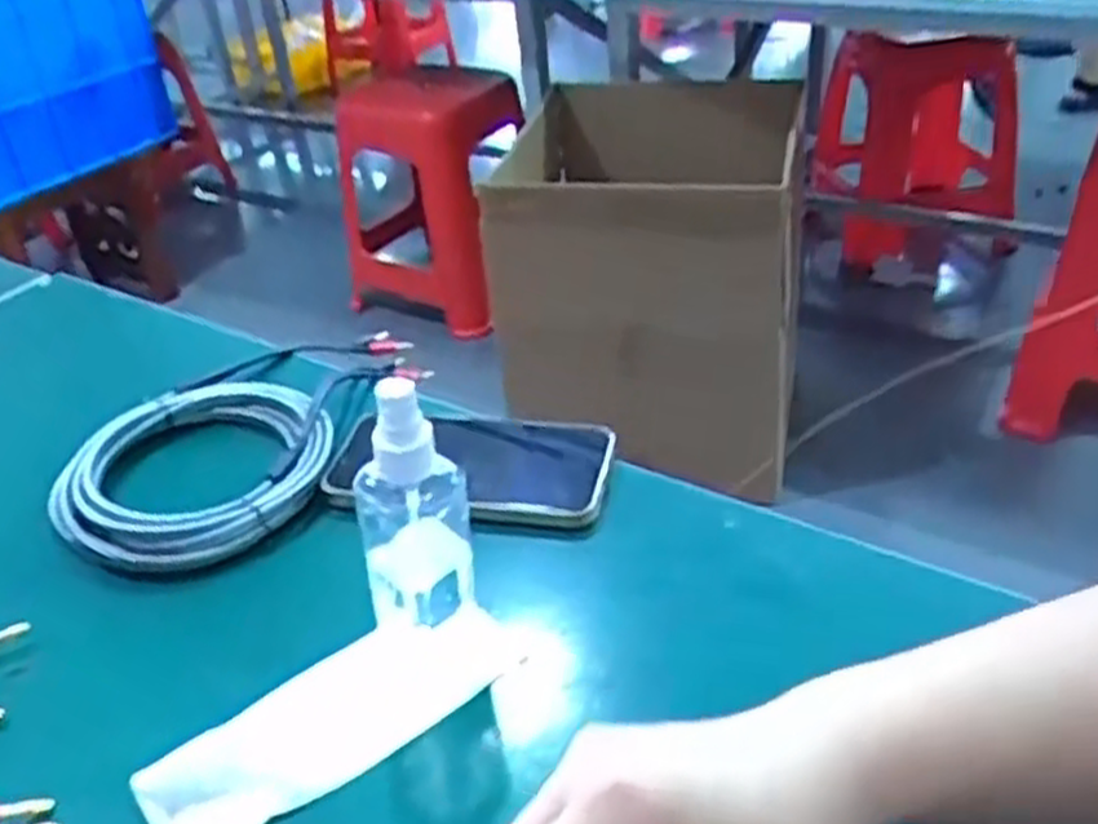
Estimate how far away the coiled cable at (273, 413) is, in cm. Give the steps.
Edge pixels: (59, 536), (430, 372)
Actual size ≈ 24.0 cm
Apparent size = √((430 - 59)² + (536 - 372)²) = 406 px
Focal length ≈ 1010 px
Distance from the camera = focal length × actual size / apparent size = 1010 × 24.0 / 406 = 59.7 cm
